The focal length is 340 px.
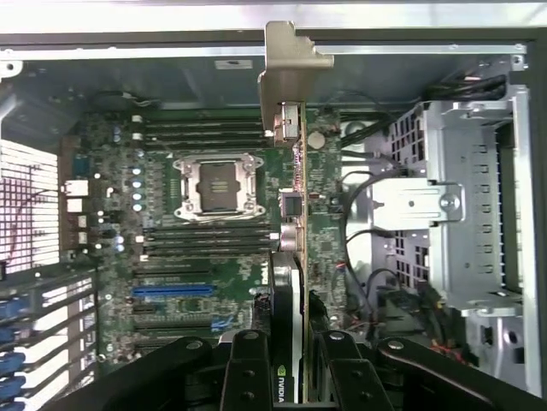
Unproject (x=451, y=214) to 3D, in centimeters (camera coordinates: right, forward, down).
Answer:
(16.8, 31.4, 0.5)

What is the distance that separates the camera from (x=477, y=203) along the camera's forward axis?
31.5 cm

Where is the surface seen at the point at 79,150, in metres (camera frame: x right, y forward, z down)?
(-0.219, 0.380, -0.067)

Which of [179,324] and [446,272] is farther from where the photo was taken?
[179,324]

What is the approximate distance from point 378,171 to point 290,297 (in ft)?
1.015

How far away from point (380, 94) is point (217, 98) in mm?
177

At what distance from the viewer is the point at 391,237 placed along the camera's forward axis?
1.317 ft

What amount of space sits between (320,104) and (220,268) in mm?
221

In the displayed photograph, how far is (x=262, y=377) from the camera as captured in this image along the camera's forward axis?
82mm

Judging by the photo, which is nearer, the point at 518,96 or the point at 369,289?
the point at 518,96

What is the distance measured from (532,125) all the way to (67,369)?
1.493ft

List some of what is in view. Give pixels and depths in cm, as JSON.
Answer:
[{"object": "gpu", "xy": [299, 224], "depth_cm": 14.8}, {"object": "metal drive cage", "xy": [466, 223], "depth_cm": 31.5}, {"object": "motherboard", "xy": [112, 197], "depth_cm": 38.6}]

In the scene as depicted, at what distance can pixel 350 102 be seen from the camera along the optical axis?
38.4 centimetres

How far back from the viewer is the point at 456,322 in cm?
30.7

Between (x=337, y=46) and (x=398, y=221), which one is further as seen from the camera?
(x=398, y=221)

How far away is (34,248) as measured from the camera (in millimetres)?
308

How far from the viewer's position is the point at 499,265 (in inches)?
12.34

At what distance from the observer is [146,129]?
0.383 m
